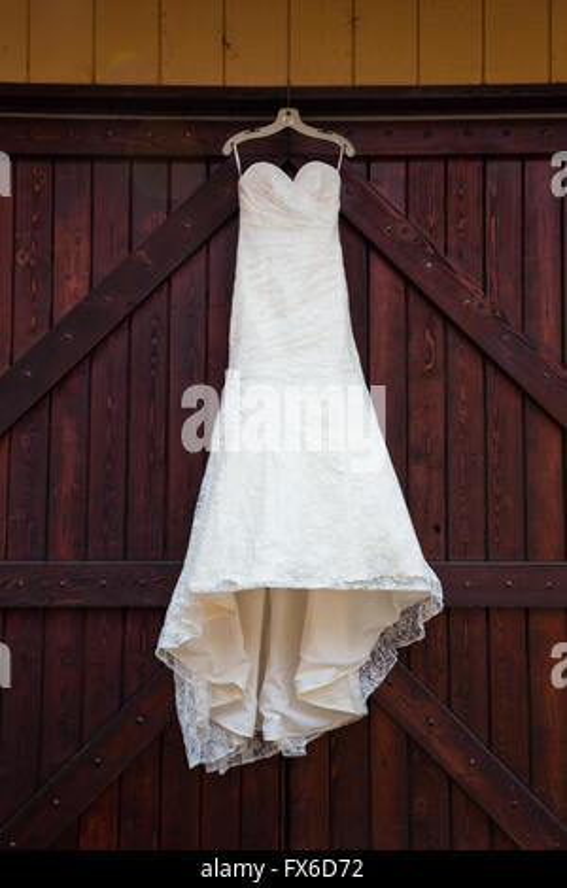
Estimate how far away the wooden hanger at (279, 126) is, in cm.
245.3
